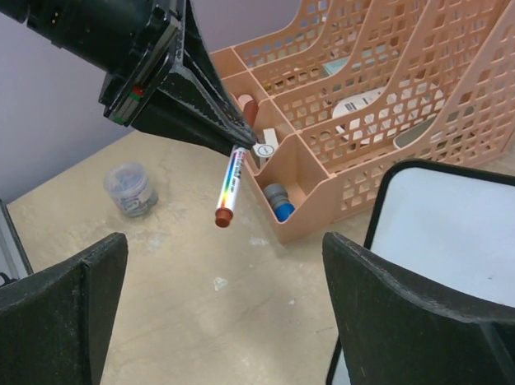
**Question:** Is the whiteboard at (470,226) left or right of the gripper, and by how much?
**Answer:** 0.155 metres right

**Question:** Fingertips: closer than 0.04 metres to the marker at (232,178)? (Y/N)
**Answer:** N

**Question:** Along the approach direction, how far must the gripper still advance to reach the whiteboard?
**Answer:** approx. 0.047 metres

